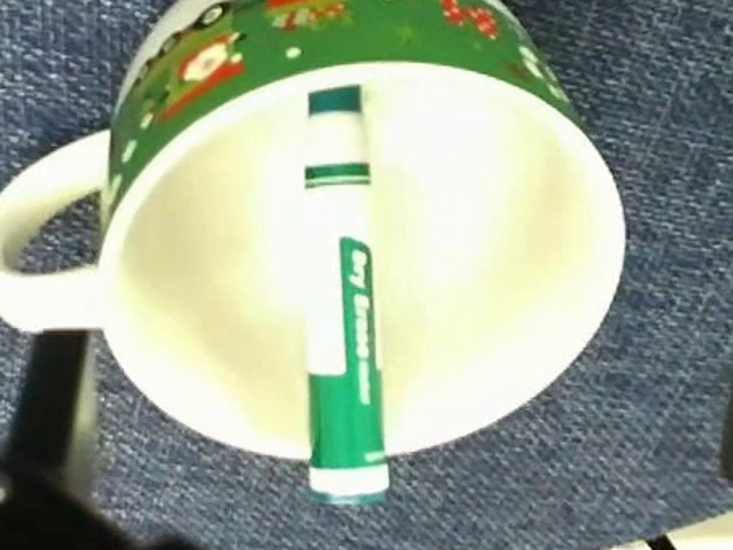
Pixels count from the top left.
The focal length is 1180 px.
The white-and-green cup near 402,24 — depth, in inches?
9.8 in
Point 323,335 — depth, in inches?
11.6 in
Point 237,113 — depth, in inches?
9.4 in
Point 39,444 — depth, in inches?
4.9 in
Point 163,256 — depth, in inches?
11.2 in
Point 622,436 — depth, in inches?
18.7 in
